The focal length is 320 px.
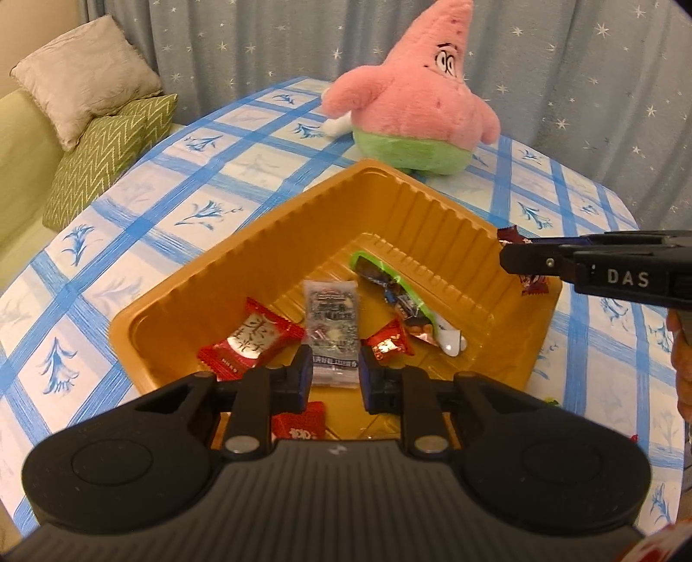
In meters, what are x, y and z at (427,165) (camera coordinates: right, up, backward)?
(0.106, 0.127, -0.354)

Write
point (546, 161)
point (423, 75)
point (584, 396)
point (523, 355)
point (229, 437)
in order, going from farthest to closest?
point (546, 161)
point (423, 75)
point (584, 396)
point (523, 355)
point (229, 437)

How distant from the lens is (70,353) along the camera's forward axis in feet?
0.670

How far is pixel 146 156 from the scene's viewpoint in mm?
391

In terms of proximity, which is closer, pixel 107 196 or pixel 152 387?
pixel 152 387

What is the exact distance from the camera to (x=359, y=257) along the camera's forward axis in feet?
0.839

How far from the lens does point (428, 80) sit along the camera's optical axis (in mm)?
295

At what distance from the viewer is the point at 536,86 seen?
448 mm

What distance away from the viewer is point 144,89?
0.811 meters

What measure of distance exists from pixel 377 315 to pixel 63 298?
1.013 feet

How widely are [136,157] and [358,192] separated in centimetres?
73.0

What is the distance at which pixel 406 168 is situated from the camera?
1.219ft

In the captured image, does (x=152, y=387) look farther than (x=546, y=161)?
No

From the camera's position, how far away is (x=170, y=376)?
0.179m

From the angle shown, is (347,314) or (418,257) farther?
(418,257)

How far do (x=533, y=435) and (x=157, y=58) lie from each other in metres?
1.232

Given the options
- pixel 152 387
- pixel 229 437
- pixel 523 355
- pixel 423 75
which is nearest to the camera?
pixel 229 437

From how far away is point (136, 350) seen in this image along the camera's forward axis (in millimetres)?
158

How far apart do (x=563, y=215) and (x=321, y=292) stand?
395mm

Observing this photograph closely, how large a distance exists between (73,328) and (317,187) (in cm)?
26.0

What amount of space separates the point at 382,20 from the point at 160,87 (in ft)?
2.629

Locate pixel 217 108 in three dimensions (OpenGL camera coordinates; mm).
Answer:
(-386, 530, -887)

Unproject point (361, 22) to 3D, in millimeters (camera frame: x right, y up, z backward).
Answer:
(52, 548, -544)
